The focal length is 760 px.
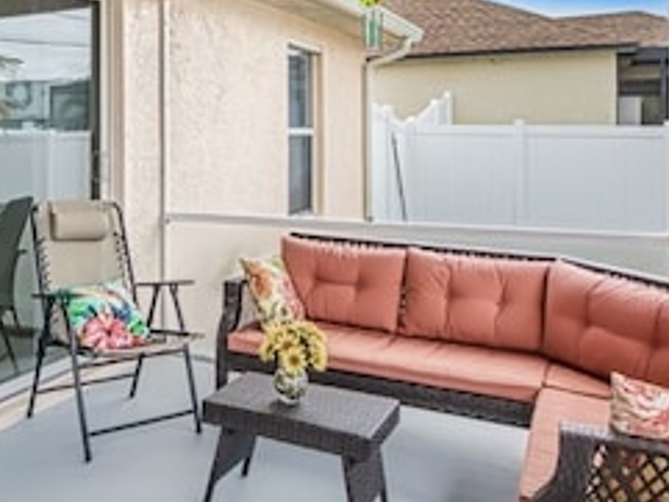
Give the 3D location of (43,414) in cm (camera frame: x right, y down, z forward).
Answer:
(-149, 84, 386)

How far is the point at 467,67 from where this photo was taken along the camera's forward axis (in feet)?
19.0

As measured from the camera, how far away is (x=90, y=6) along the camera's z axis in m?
4.35

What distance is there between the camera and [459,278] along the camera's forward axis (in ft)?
13.0

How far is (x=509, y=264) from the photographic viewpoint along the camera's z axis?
3954 mm

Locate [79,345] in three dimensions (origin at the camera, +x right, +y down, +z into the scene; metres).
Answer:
(-1.21, 0.45, 3.58)

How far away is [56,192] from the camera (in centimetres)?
420

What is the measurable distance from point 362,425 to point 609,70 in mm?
2831

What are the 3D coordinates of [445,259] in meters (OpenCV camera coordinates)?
(0.51, 0.01, 4.05)

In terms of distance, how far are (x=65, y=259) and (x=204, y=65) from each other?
2.03 meters

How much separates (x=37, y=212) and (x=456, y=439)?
2295 mm

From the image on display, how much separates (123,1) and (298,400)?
9.13 ft

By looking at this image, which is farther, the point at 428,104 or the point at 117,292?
the point at 428,104

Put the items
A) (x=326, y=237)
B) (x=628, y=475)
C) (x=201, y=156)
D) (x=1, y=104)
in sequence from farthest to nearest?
(x=201, y=156) > (x=326, y=237) > (x=1, y=104) > (x=628, y=475)

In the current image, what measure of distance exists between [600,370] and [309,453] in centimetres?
125

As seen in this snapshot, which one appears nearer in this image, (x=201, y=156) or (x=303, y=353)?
(x=303, y=353)

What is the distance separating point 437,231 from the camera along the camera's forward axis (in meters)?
4.44

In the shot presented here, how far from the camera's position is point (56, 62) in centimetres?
409

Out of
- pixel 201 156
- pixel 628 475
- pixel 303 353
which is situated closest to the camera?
pixel 628 475

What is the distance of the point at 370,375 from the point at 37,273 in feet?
5.90

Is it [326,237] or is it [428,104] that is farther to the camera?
[428,104]

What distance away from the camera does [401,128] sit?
233 inches

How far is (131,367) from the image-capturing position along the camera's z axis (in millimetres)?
4564
